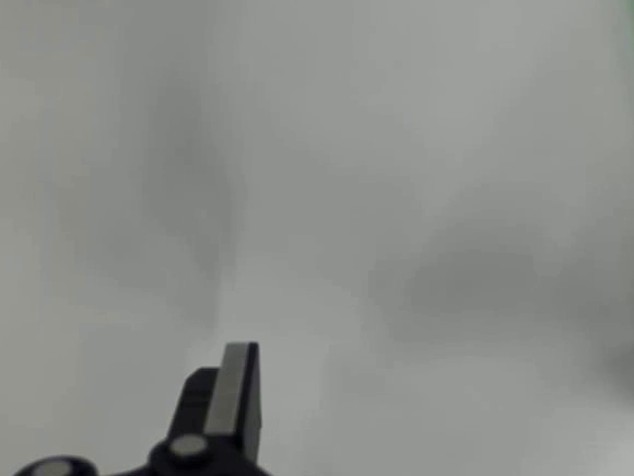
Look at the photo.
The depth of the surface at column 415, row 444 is 176 millimetres.
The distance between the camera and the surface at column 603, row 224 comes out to 149 millimetres.
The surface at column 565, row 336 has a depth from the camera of 159 millimetres.
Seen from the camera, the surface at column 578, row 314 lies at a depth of 156 millimetres.
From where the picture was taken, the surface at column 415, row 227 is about 156 millimetres away.
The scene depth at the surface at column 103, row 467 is 198 millimetres.
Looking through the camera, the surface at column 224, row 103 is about 155 millimetres away.
